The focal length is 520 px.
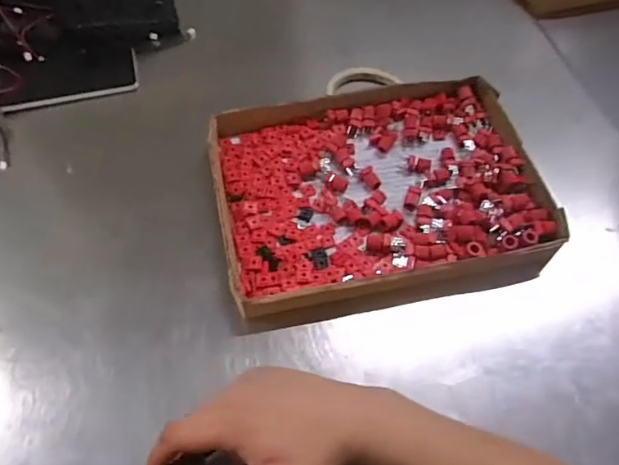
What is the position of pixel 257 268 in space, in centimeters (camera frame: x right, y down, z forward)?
(-4.9, 3.4, 48.3)

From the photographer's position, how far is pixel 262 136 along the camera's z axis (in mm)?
568

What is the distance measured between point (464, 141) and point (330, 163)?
15.3 centimetres

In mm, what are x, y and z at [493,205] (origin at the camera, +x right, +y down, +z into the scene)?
(183, -27, 514)

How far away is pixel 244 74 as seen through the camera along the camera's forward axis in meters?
0.855

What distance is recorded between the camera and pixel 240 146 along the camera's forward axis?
1.848ft

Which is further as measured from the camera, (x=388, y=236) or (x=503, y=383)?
(x=388, y=236)

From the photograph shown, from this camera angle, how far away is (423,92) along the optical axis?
0.587 metres

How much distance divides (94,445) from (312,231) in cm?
26.5

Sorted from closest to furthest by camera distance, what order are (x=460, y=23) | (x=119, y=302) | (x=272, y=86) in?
1. (x=119, y=302)
2. (x=460, y=23)
3. (x=272, y=86)

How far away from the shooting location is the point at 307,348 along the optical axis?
1.479 ft

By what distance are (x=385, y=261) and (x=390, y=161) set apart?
0.127 metres

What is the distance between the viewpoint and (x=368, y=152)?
1.871 ft

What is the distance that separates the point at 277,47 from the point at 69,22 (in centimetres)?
31.7

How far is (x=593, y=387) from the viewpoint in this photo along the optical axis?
0.431 meters

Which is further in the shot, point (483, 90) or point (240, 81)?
point (240, 81)

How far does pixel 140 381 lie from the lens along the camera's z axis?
441mm

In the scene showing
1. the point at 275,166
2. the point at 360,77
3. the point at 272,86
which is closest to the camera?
the point at 275,166

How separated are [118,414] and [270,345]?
0.445 ft

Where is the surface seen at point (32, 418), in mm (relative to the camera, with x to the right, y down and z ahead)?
(-226, 152, 421)

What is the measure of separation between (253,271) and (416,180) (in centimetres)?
19.7

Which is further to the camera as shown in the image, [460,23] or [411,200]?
[460,23]

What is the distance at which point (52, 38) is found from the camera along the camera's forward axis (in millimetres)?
657
